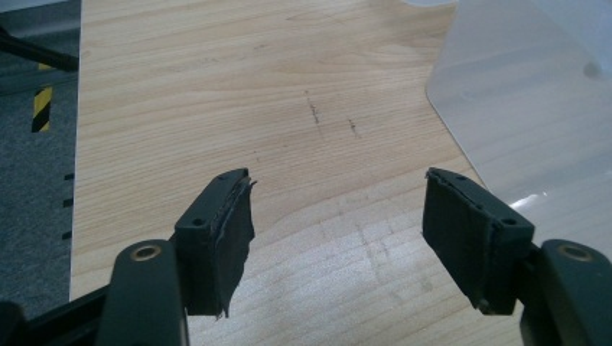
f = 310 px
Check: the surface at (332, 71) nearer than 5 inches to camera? Nope
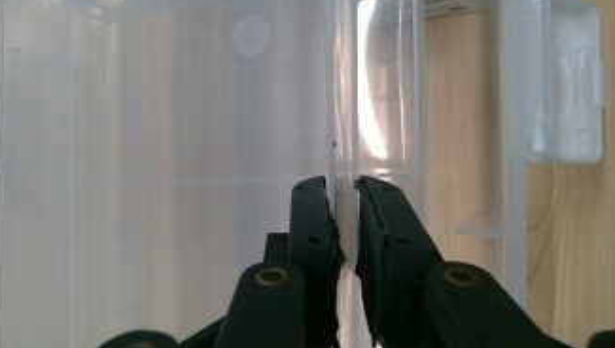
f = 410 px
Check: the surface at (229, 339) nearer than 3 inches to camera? Yep
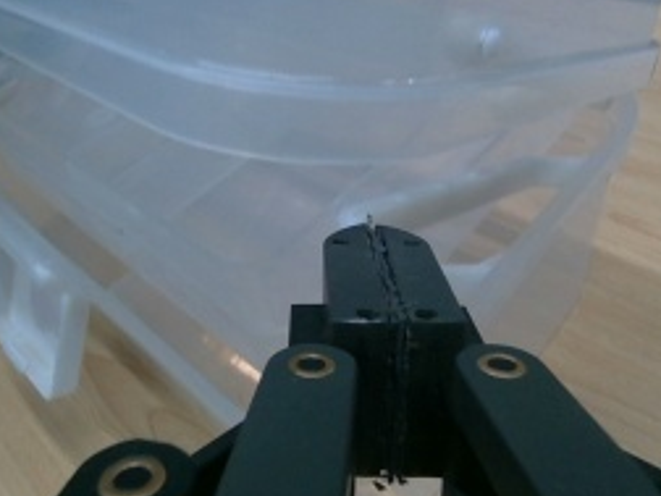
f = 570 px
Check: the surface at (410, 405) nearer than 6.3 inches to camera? Yep
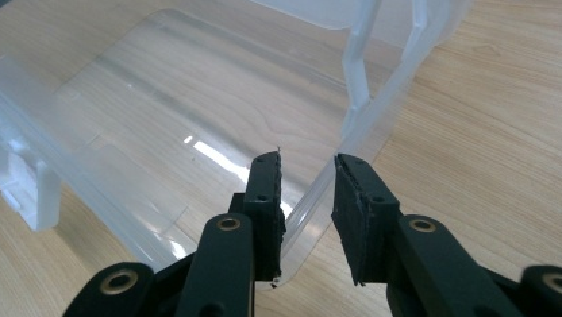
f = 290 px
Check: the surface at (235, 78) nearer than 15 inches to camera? Yep
